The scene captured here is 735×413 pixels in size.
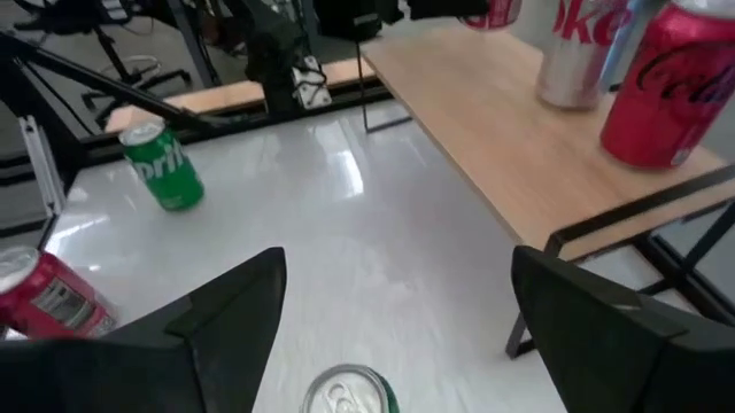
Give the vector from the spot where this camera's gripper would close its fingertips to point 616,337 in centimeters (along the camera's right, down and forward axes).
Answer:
(3.6, 0.6, -4.1)

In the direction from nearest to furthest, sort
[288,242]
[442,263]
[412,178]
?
[442,263] < [288,242] < [412,178]

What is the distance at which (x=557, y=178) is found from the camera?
0.314 metres

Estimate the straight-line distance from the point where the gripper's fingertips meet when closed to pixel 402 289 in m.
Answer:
0.324

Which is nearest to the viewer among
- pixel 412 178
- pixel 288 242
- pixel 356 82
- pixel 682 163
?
pixel 682 163

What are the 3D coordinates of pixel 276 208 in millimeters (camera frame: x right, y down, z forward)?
(-127, 2, 531)

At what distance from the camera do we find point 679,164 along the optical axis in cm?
29.5

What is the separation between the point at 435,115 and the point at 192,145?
1.544ft

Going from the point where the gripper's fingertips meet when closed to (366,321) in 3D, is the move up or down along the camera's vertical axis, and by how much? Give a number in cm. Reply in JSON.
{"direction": "down", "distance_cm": 10.5}

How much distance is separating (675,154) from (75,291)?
1.802ft

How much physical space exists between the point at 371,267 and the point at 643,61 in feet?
1.044

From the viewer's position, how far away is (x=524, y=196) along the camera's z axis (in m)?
0.303

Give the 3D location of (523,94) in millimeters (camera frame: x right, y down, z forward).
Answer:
(173, -123, 406)

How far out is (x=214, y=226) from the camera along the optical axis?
1.703ft

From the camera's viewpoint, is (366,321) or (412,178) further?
(412,178)

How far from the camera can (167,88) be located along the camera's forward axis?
2485 mm

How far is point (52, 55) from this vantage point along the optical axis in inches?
20.64

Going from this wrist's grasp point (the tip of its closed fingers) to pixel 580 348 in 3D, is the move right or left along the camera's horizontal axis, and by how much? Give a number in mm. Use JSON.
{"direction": "right", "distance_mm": 35}

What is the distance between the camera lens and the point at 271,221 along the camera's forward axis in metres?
0.514

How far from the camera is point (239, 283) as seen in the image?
3.14 inches

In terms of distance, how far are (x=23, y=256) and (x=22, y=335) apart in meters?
0.153

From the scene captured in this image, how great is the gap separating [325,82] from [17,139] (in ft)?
1.902

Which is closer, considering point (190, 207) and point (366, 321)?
point (366, 321)

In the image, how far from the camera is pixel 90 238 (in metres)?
0.526

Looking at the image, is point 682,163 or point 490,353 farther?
point 490,353

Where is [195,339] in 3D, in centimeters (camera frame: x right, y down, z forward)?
(-2.8, 2.2, 6.0)

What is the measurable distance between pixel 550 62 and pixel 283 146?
0.424 meters
